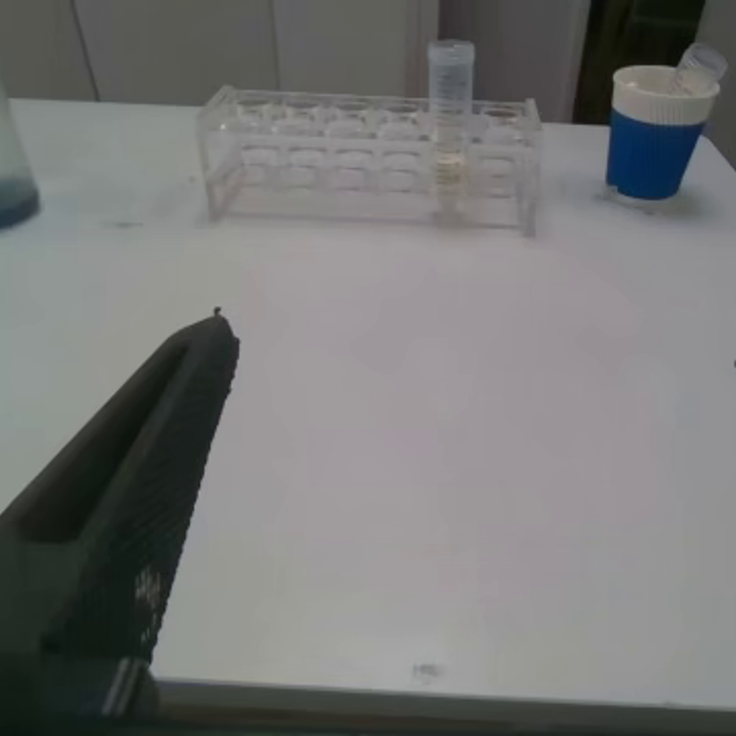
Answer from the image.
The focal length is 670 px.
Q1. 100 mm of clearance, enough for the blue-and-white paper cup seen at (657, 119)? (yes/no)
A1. Yes

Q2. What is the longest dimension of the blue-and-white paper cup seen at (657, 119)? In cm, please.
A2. 10.1 cm

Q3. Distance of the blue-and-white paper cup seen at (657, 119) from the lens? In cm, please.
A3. 47.8 cm

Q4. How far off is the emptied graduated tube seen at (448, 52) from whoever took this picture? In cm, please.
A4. 42.8 cm

